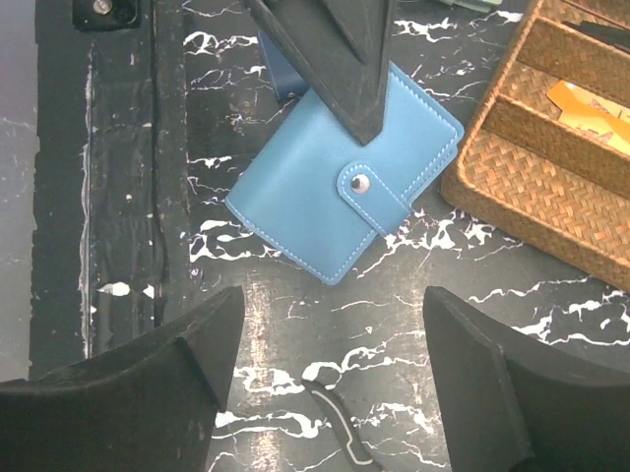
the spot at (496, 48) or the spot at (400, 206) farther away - the spot at (496, 48)
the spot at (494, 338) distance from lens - 9.0 centimetres
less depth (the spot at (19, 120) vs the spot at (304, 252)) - the spot at (304, 252)
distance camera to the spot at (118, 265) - 42.1 centimetres
